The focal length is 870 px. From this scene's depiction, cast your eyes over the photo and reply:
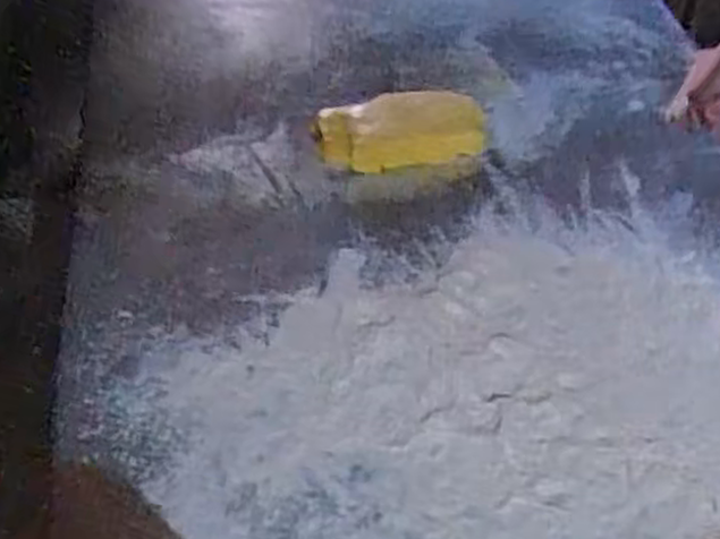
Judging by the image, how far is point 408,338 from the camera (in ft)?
2.082

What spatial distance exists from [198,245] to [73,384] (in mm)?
162

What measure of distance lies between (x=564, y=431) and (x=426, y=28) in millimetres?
490

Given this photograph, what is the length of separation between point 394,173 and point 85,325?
0.977ft

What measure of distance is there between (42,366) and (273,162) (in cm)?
27.5

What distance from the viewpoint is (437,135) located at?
2.581ft

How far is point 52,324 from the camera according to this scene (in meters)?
0.657

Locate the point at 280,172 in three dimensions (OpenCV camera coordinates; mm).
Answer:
(-72, -88, 786)

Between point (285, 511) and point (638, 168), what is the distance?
0.448m

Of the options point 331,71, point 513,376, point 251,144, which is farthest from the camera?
point 331,71

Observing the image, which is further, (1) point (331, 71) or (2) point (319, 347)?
(1) point (331, 71)

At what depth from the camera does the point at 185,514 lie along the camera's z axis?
0.556 m

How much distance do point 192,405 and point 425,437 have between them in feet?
0.543

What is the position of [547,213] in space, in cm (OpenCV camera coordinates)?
(16.0, -4.8, 74.3)

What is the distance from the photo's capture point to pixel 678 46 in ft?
2.912

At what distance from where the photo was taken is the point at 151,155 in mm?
791

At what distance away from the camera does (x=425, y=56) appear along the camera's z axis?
2.886 feet

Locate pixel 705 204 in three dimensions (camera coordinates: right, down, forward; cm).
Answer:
(29.6, -5.6, 74.5)

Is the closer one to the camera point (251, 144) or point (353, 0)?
point (251, 144)

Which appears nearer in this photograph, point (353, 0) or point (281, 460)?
point (281, 460)

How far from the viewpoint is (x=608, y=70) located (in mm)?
871

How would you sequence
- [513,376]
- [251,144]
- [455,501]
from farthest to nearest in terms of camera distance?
[251,144] > [513,376] > [455,501]

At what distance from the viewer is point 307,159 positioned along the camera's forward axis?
0.794 m
